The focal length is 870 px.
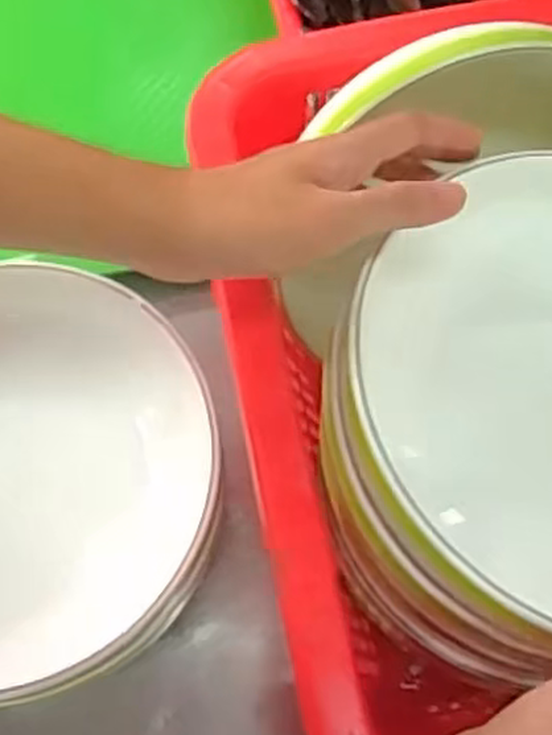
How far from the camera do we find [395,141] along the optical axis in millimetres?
383

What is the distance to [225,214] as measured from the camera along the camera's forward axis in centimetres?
34.1

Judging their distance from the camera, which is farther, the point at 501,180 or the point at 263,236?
the point at 501,180

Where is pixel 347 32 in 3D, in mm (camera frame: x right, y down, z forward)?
(42, -191, 491)

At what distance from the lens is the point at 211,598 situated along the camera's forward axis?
22.67 inches

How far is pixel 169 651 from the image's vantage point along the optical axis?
569 millimetres

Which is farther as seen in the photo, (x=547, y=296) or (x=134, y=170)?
(x=547, y=296)

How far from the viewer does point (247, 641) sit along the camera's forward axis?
556 mm

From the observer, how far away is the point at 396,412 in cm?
44.7

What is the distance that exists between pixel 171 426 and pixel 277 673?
0.550 feet

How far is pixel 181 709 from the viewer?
54.4cm

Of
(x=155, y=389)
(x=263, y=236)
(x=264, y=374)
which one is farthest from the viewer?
(x=155, y=389)

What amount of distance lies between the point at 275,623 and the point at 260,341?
8.71 inches

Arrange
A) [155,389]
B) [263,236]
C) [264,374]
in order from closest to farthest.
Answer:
[263,236], [264,374], [155,389]

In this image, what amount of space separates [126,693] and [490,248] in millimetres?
360

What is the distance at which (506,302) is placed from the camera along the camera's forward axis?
44.9 cm

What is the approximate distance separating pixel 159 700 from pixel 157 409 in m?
0.18

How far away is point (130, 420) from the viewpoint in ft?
1.80

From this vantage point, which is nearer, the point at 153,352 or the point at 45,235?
the point at 45,235

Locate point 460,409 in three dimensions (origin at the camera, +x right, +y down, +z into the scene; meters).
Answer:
(0.097, 0.022, 0.447)

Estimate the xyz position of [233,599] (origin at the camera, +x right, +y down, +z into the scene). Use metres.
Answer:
(-0.027, 0.153, 0.571)

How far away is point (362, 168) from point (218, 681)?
0.34 meters

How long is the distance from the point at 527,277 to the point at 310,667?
22.4 centimetres
